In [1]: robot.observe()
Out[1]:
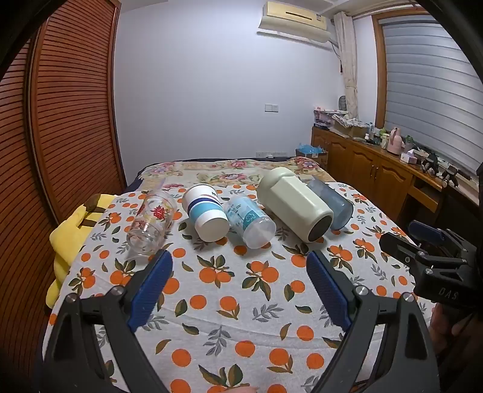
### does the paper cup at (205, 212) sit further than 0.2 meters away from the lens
yep

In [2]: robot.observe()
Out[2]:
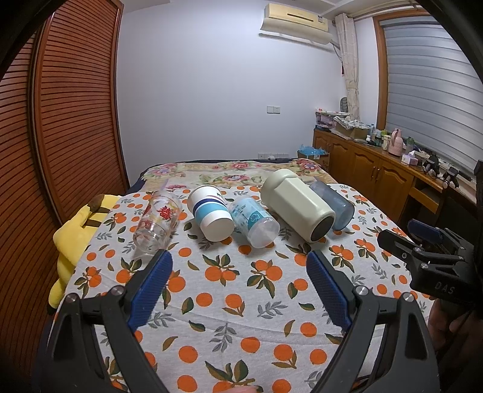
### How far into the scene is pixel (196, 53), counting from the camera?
Estimated at 1.54 meters.

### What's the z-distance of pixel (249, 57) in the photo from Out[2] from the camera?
1.66 meters or so.

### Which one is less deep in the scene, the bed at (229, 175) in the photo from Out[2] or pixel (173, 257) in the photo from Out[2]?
Pixel (173, 257) in the photo from Out[2] is closest.

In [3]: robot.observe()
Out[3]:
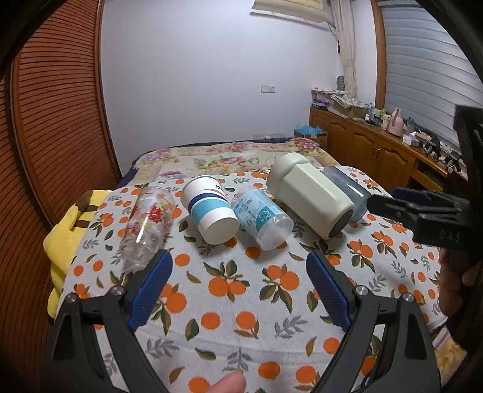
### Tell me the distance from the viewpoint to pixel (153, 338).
About 0.14 meters.

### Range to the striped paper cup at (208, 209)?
I'd say 0.23 meters.

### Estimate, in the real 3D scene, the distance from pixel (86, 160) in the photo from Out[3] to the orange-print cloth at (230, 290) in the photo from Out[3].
Looks like 1.00 meters.

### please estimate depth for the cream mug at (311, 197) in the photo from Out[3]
Approximately 0.24 meters.

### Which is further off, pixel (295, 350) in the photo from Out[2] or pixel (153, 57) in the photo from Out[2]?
I'd go with pixel (153, 57) in the photo from Out[2].

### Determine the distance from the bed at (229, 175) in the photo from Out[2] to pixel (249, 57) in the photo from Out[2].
Close to 1.53 meters.

